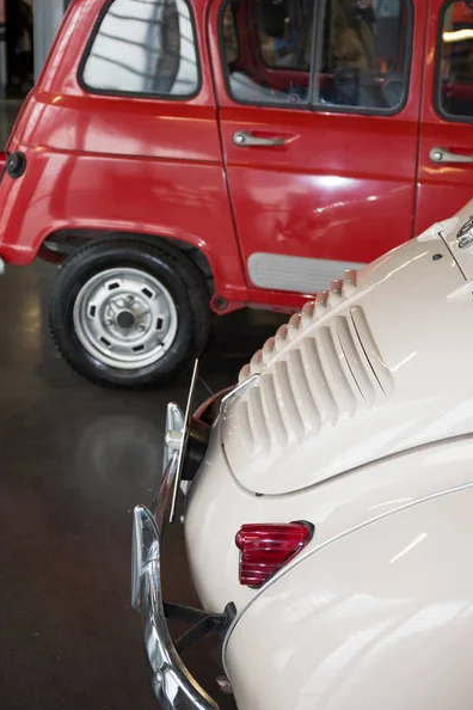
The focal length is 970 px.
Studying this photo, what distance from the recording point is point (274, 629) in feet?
6.50

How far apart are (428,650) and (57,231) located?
324 centimetres

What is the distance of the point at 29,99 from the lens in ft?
14.9

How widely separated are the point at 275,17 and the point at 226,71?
1.14 ft

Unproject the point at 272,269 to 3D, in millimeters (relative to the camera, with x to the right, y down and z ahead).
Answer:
(167, -393, 4461)

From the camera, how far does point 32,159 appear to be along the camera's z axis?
14.6 ft

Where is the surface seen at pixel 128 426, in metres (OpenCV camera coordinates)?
(-0.49, 0.32, 4.44)

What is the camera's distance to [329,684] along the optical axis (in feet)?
6.25

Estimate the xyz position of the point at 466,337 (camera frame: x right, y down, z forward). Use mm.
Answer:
(494, -37, 2084)

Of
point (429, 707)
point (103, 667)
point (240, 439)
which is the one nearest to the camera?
point (429, 707)

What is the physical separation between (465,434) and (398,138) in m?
2.59

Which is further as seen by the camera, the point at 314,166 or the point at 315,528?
the point at 314,166

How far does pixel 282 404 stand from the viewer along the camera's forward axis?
2.27 meters

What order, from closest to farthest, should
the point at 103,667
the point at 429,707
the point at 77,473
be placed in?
the point at 429,707 → the point at 103,667 → the point at 77,473

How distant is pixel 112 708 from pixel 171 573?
688mm

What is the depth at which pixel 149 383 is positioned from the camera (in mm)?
4734

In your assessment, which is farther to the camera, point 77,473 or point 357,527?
point 77,473

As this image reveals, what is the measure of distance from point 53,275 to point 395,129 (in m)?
3.31

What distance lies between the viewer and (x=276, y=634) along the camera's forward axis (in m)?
1.98

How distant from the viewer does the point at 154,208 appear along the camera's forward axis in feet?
14.5

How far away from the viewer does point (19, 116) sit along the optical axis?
4.57m

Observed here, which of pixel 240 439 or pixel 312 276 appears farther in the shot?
pixel 312 276

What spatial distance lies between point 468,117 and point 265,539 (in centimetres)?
288
